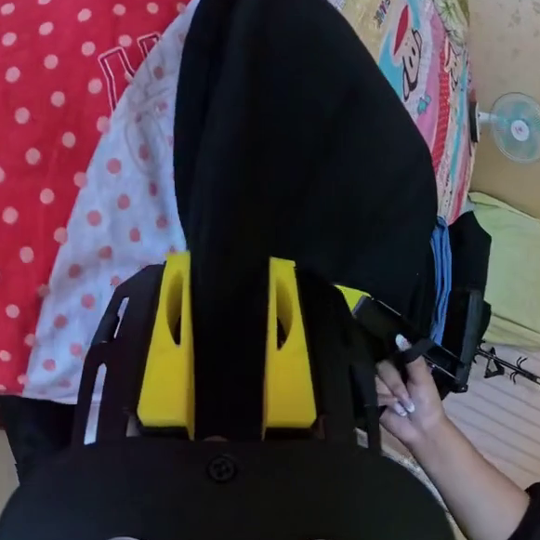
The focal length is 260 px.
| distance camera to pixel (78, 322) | 11.4 centimeters. |
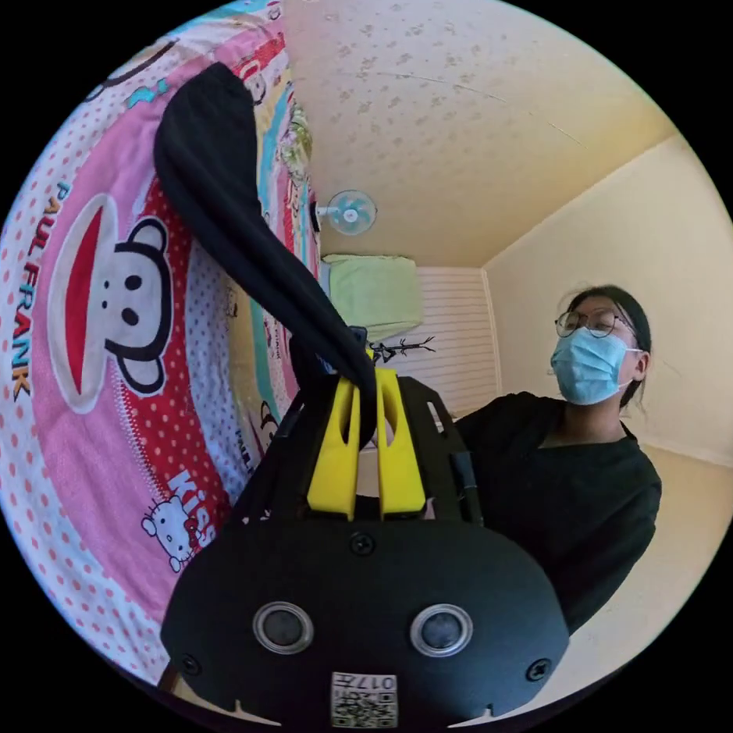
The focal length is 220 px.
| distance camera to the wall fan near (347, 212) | 121.4 centimeters. |
